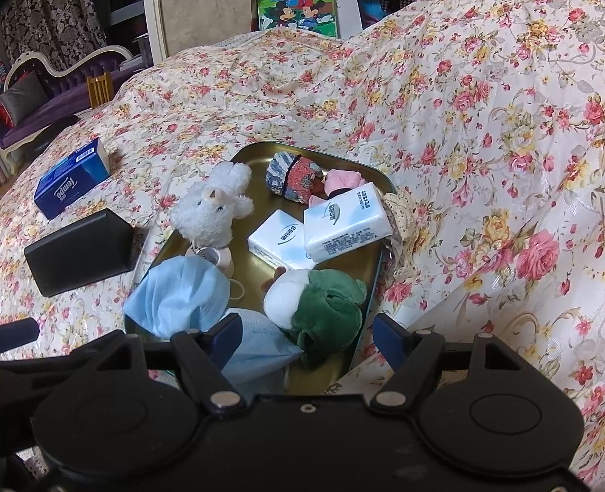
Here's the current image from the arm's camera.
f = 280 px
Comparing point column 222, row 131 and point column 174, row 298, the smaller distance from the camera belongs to point column 174, row 298.
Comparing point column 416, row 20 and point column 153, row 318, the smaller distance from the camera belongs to point column 153, row 318.
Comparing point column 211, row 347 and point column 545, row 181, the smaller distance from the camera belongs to point column 211, row 347.
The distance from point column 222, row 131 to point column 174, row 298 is 34.5 cm.
